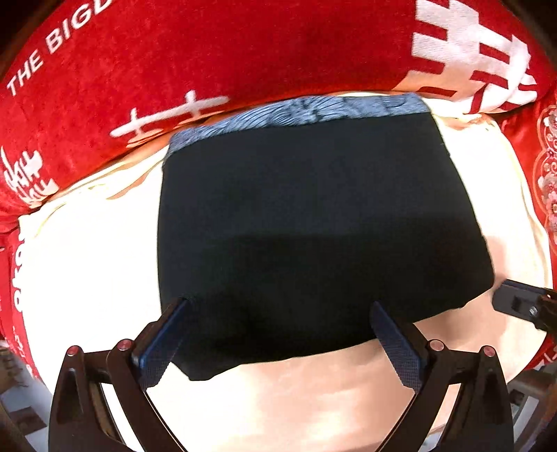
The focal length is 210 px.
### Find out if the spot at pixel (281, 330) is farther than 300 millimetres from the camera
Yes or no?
no

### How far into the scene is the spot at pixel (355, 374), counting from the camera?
I'd say 155 millimetres.

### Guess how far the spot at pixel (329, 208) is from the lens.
Around 141 millimetres.

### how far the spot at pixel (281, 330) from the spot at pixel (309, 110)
My estimate is 163 millimetres.

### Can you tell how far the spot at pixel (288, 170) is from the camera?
It's about 146 millimetres away.

